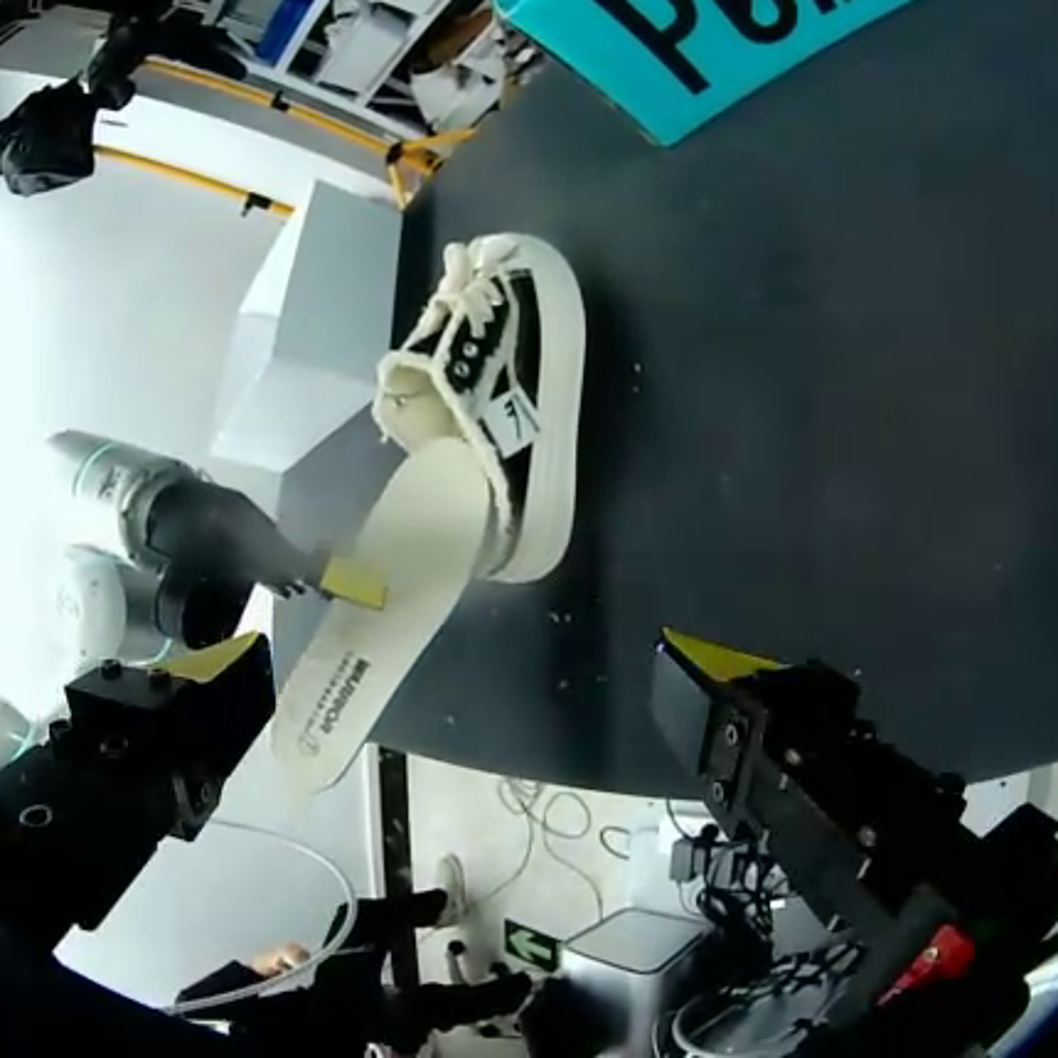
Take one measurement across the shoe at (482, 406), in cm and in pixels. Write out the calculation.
True size ≈ 13.5 cm
Edges: (377, 400), (579, 412)
Size in the image = √((579 − 377)² + (412 − 400)²) = 202 px
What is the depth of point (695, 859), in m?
0.652
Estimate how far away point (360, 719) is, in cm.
26.4
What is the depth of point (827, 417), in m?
0.200
